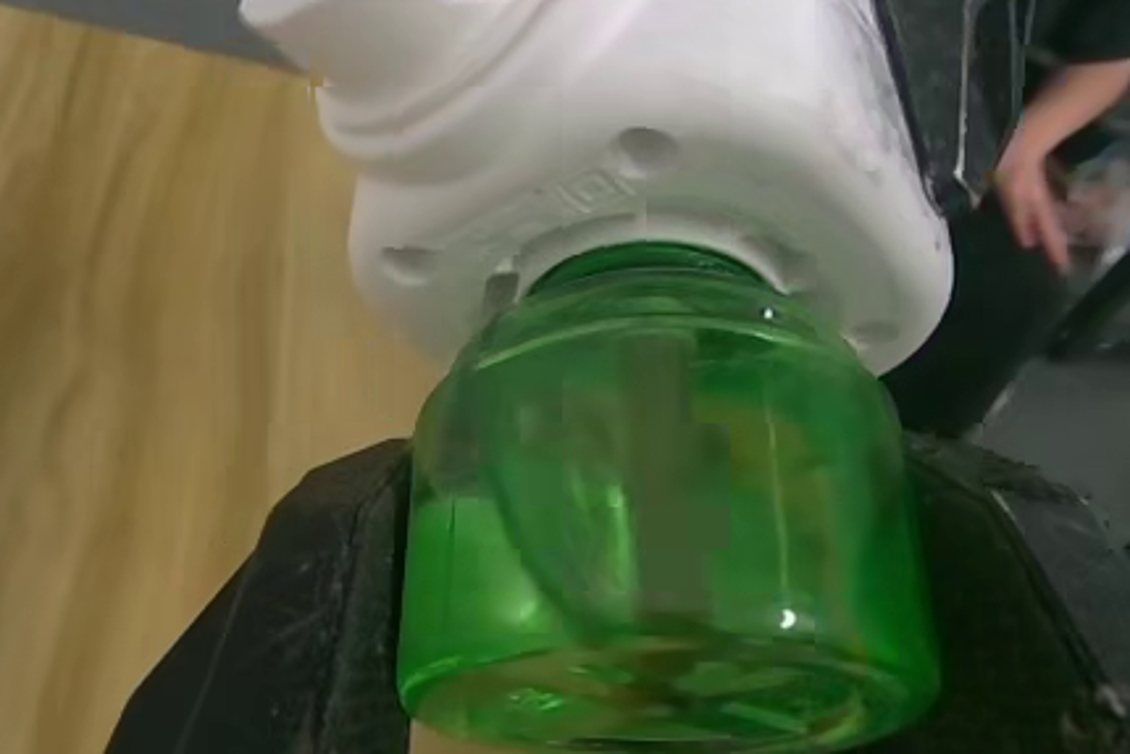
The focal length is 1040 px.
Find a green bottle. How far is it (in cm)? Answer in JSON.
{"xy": [663, 558], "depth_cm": 6.9}
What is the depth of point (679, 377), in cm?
7.5
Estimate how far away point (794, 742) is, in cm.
8.4
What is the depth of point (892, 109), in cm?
9.0
